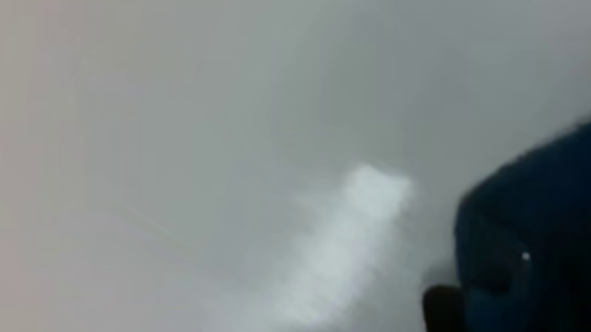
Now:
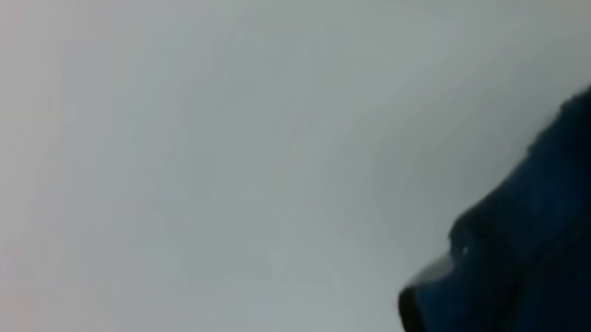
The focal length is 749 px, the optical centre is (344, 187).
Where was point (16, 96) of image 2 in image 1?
out of view
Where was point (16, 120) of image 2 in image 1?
out of view
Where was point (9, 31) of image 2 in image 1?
out of view
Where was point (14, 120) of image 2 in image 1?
out of view
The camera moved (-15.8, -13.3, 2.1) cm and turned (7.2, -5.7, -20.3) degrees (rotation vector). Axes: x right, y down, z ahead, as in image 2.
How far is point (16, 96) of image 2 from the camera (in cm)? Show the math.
Match in image 1: out of view, so can't triangulate
Depth ≈ 15.7 cm
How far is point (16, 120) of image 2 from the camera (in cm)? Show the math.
Match in image 1: out of view, so can't triangulate
Depth ≈ 15.6 cm
